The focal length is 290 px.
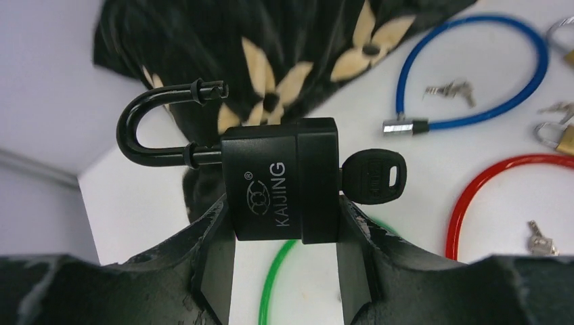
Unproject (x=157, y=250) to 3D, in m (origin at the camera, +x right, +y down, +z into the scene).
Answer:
(-0.037, 0.024, 0.081)

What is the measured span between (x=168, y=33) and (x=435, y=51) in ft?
1.296

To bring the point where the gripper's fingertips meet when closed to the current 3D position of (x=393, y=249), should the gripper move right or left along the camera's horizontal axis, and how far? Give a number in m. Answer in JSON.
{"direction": "right", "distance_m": 0.030}

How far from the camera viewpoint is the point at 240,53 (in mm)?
381

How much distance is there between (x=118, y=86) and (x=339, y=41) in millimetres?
450

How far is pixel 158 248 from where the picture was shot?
8.3cm

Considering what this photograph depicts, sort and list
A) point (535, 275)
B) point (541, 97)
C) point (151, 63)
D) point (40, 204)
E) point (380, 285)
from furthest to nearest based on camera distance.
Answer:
point (40, 204) > point (151, 63) > point (541, 97) > point (380, 285) > point (535, 275)

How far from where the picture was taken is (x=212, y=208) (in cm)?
11.4

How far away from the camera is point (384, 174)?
5.01 inches

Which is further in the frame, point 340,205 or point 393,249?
point 340,205

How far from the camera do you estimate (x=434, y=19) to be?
0.461 meters

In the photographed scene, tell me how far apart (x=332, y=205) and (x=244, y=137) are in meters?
0.046

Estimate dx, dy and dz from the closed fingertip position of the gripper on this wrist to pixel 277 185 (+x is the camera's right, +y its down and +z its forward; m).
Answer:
(-0.004, -0.009, -0.028)

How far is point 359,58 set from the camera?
1.556 ft

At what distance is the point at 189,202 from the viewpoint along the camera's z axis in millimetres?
492

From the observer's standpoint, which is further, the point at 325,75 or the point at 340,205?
the point at 325,75

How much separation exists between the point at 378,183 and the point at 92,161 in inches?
28.18

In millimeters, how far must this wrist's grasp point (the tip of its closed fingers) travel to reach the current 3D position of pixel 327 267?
268

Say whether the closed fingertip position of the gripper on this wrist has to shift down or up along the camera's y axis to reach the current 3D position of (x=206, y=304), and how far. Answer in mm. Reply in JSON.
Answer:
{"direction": "down", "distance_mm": 20}

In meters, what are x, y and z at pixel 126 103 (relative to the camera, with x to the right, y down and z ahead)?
(-0.351, -0.129, 0.619)

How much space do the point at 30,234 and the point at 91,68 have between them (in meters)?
0.311

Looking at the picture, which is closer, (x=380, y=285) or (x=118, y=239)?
(x=380, y=285)

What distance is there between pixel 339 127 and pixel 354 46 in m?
0.141

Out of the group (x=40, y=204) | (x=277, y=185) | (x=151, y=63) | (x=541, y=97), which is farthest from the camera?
(x=40, y=204)

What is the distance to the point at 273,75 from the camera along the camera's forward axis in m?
0.395

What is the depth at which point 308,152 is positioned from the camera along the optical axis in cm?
11.6

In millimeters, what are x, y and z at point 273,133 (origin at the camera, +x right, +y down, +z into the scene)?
(-7, -12, 118)
